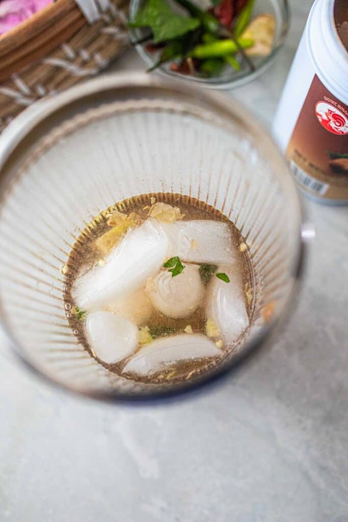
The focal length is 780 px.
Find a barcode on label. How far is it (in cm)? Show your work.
Location: (308, 180)
Endpoints: (290, 167), (325, 192)
Span in pixels = √((325 - 290)² + (192 - 167)²) = 43 px
True span ≈ 2.2 cm
Depth = focal length × true span / span in pixels = 780 × 2.2 / 43 = 39.9 cm
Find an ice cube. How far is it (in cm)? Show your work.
Location: (170, 353)
Endpoints: (122, 370), (213, 342)
Span in pixels = √((213 - 122)² + (370 - 342)²) = 95 px
True span ≈ 4.3 cm
Depth = focal length × true span / span in pixels = 780 × 4.3 / 95 = 35.3 cm
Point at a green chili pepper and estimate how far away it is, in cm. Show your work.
Location: (220, 48)
Endpoints: (189, 55), (253, 42)
Span in pixels = √((253 - 189)² + (55 - 42)²) = 65 px
True span ≈ 3.6 cm
Depth = focal length × true span / span in pixels = 780 × 3.6 / 65 = 43.2 cm
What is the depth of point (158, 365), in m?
0.350
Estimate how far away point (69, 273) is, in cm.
36.0
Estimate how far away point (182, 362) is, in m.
0.351
